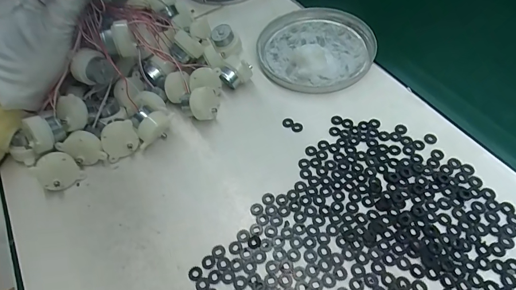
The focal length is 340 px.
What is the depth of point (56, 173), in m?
0.29
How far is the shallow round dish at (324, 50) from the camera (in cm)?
39.5
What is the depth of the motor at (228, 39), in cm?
39.6
